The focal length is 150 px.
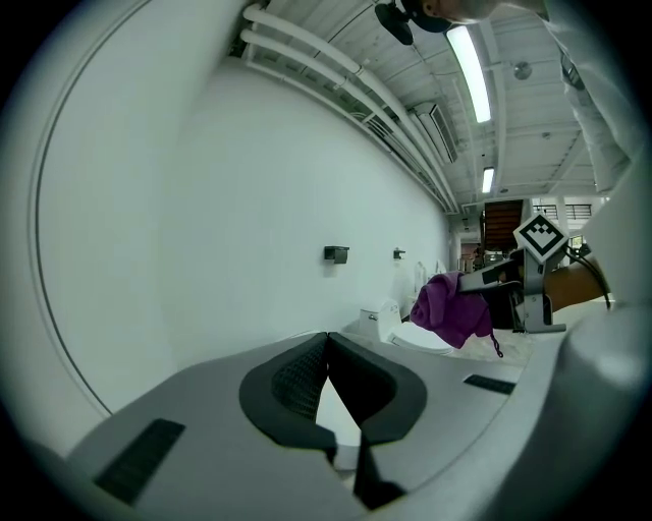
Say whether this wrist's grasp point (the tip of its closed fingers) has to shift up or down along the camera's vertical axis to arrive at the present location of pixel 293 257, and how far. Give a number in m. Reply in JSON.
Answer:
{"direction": "up", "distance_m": 0.055}

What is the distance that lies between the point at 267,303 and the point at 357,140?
186.9cm

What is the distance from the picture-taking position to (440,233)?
3.816 metres

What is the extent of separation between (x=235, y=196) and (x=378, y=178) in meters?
1.614

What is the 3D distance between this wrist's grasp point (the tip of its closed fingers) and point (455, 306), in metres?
0.239

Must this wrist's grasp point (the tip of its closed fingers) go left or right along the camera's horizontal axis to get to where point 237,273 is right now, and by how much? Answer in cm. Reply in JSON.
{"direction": "left", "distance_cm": 51.7}

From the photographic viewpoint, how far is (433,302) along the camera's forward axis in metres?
0.226

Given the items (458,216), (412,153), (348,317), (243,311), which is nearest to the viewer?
(243,311)

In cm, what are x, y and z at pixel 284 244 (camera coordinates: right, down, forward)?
(-27.3, -9.0, 100.0)

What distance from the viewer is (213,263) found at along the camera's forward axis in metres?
0.736

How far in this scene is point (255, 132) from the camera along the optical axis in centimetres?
82.3

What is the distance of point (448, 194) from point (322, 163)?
3733 millimetres

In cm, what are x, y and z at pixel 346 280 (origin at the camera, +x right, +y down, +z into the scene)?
(19.0, 20.0, 137.1)

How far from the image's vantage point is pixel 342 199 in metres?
1.327

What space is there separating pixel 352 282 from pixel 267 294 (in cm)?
79.9

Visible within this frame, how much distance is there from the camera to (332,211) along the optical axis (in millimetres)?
1255

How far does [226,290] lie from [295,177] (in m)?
0.885

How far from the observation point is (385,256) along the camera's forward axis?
5.870ft

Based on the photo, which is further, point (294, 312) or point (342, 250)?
point (342, 250)

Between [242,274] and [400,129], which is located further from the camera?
[400,129]

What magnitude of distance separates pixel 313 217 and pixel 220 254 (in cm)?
68.4

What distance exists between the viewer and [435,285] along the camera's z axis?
23.5 cm

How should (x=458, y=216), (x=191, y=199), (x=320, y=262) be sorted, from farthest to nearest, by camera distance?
(x=458, y=216)
(x=320, y=262)
(x=191, y=199)

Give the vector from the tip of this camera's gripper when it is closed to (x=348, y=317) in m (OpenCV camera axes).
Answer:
(0.211, 0.516, 1.288)

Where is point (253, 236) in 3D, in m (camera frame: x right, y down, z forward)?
(-0.437, -0.131, 0.873)

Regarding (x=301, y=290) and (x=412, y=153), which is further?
(x=412, y=153)

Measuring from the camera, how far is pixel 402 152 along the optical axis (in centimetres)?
196.0
